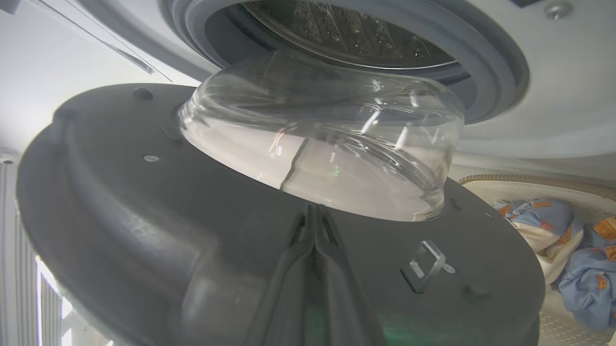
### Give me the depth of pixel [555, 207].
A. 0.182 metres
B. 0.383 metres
B

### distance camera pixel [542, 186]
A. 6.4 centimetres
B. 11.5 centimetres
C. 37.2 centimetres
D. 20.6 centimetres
C

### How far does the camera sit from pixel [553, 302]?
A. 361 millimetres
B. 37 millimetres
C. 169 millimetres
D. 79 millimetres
A

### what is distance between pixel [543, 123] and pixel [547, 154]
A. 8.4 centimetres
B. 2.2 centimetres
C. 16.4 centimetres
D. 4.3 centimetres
A

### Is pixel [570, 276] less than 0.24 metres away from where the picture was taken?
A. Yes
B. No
B

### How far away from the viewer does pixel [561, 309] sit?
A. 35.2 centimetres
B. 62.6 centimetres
A

